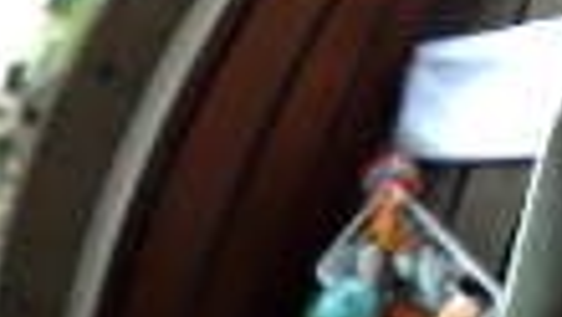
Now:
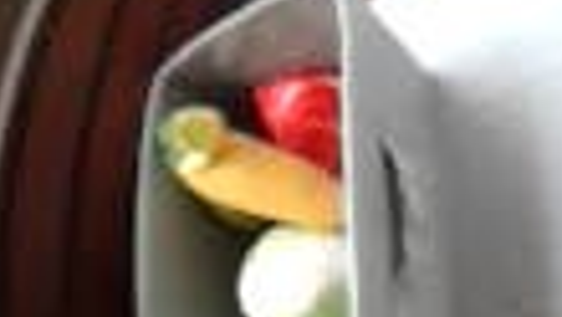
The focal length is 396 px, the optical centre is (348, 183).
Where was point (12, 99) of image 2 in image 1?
[219, 22]
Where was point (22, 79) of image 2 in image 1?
[236, 3]
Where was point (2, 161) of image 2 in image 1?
[190, 86]
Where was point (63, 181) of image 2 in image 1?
[249, 129]
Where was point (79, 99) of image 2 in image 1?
[289, 46]
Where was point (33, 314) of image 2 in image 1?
[171, 261]
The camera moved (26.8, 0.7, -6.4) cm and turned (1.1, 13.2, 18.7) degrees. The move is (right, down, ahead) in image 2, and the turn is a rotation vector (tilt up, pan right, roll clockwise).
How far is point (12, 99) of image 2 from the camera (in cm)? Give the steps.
Match in image 1: (219, 22)
Lens distortion: too large to triangulate
Depth by eye ≈ 73.3 cm
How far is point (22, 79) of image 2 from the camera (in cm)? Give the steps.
Match in image 1: (236, 3)
Lens distortion: too large to triangulate
Depth by eye ≈ 75.4 cm
